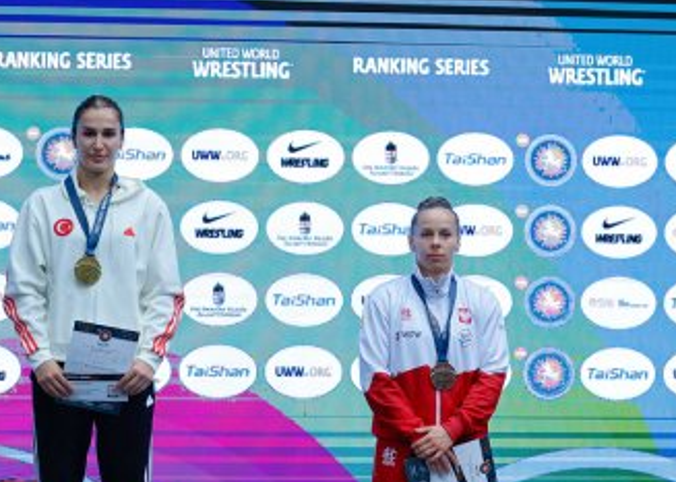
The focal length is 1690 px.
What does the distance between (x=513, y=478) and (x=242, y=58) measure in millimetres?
1859

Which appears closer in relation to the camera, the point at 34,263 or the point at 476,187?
the point at 34,263

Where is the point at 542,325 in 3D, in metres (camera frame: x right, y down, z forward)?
(0.76, 0.32, 6.33)

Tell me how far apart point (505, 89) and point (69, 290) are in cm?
236

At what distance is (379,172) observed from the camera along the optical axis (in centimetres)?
631

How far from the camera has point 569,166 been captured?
6371mm

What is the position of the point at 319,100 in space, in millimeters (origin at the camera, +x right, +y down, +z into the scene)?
(-69, -521, 6314)

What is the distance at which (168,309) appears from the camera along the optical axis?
461 centimetres

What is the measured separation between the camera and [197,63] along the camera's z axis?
629 cm

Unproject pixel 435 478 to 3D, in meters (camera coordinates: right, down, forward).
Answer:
(0.27, 0.65, 4.61)

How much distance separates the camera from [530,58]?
21.0ft

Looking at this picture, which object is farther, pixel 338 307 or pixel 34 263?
pixel 338 307

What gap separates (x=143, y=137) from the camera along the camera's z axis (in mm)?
6258

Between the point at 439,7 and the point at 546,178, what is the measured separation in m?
0.75

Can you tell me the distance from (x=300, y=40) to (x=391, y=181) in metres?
0.62

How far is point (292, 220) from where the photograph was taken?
6269mm

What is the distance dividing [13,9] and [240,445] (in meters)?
1.81

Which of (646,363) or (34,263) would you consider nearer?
(34,263)

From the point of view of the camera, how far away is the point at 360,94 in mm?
6326

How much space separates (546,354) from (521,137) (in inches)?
32.2

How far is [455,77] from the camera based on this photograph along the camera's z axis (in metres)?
6.35
